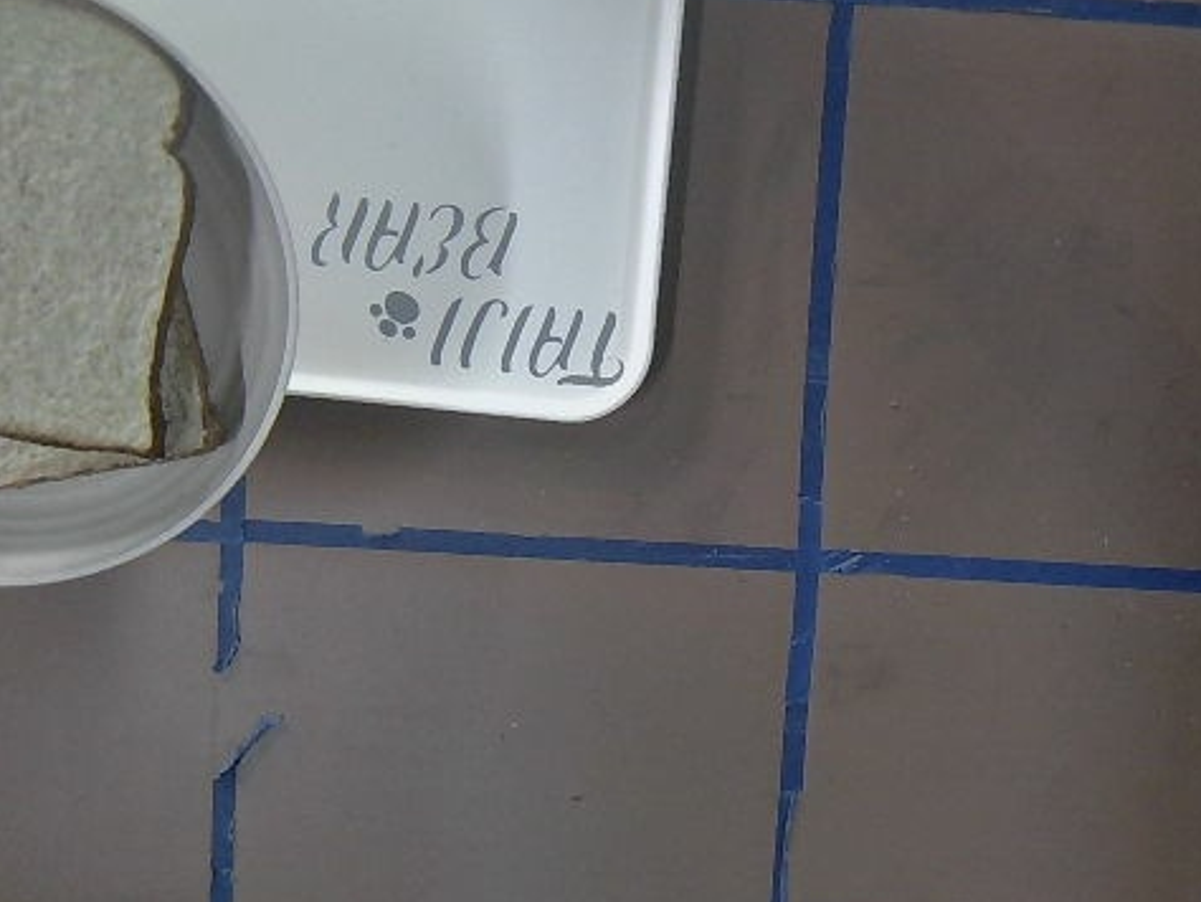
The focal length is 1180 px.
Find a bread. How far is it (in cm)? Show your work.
Pixel: (54, 209)
Endpoints: (53, 1), (53, 447)
Span in pixels = 447 − 1 = 446 px
Actual span ≈ 12.4 cm
Distance = focal length × actual span ÷ span in pixels = 1180 × 12.4 ÷ 446 = 32.8 cm
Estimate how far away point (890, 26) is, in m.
0.489
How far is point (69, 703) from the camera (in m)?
0.497
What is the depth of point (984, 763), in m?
0.516
